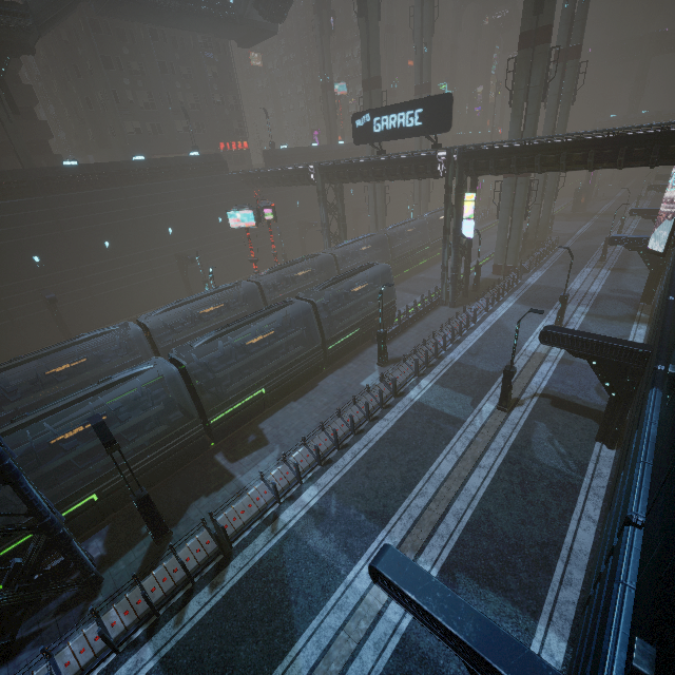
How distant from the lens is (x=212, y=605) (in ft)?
35.7

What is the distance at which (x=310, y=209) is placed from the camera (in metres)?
49.6

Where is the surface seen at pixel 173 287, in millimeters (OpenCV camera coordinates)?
(-18299, -5590, 37656)

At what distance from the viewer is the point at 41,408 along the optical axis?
40.9 ft

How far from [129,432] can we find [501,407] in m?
18.4

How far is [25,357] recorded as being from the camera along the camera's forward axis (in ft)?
55.2

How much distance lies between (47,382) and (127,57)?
40.6 metres

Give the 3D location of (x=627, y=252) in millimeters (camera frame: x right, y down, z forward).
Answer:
(31417, -9213, 36625)

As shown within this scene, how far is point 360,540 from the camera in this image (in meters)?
12.2

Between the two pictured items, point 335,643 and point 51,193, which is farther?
point 51,193

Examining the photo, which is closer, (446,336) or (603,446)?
(603,446)

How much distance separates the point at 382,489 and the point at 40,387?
58.0 ft

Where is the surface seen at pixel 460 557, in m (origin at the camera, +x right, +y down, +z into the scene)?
(4.15, 7.42, 11.39)

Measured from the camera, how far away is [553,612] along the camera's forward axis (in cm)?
983

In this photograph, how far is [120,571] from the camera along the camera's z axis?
1215 cm

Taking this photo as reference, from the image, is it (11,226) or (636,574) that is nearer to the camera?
(636,574)

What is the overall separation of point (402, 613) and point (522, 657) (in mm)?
5849

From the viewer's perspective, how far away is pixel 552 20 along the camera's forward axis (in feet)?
80.4

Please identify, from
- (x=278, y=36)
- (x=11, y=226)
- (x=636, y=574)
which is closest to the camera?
(x=636, y=574)

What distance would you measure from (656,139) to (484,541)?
67.4 feet

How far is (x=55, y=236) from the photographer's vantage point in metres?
29.1

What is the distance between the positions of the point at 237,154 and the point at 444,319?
42700 mm

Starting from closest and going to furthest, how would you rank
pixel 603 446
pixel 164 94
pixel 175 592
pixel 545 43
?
pixel 175 592
pixel 603 446
pixel 545 43
pixel 164 94
